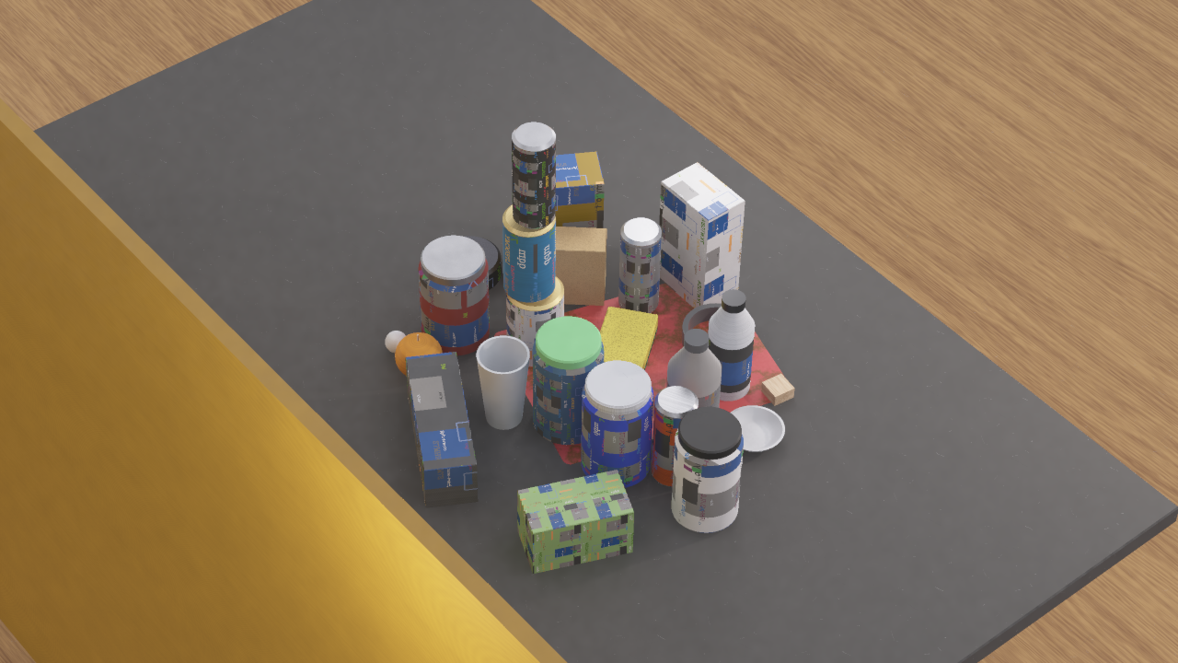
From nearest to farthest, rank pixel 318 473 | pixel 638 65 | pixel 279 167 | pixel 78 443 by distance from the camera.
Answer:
pixel 318 473 → pixel 78 443 → pixel 279 167 → pixel 638 65

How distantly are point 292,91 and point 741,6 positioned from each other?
5.690 feet

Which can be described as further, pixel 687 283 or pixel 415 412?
pixel 687 283

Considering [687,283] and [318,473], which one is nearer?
[318,473]

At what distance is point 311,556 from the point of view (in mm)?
2769

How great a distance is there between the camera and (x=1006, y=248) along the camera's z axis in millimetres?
4711

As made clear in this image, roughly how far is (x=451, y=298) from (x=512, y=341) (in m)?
0.107

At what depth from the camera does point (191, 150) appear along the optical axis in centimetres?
357.7

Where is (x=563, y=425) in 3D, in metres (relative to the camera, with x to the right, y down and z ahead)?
(-0.031, 0.117, 3.162)

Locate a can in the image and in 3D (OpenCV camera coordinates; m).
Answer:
(528, 260), at (-0.075, -0.088, 3.156)

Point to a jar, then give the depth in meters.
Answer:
(617, 421), 3.050 meters

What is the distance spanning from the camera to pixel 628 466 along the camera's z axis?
311.1 centimetres

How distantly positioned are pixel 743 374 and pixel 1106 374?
4.766 feet

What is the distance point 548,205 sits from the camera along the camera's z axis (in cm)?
310.8

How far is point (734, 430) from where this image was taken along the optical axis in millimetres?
3015

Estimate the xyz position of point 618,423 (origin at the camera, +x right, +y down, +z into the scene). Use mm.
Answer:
(36, 110, 3052)

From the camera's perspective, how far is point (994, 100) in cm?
500.8

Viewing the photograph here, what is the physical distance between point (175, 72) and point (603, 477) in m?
1.046

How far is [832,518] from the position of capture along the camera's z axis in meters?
3.115
